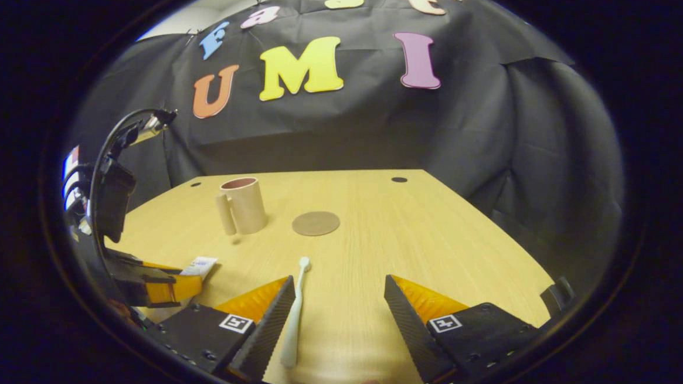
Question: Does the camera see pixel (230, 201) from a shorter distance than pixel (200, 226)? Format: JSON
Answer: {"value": true}

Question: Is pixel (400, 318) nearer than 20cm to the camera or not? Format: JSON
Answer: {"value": true}

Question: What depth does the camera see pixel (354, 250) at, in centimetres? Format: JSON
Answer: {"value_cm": 26.1}

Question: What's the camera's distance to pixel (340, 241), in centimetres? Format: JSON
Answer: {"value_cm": 28.5}

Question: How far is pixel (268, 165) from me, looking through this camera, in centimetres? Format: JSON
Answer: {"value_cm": 75.3}

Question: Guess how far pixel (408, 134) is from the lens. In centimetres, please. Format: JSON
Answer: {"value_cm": 64.7}

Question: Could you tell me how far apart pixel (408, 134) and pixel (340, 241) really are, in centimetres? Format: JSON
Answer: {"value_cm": 55.4}

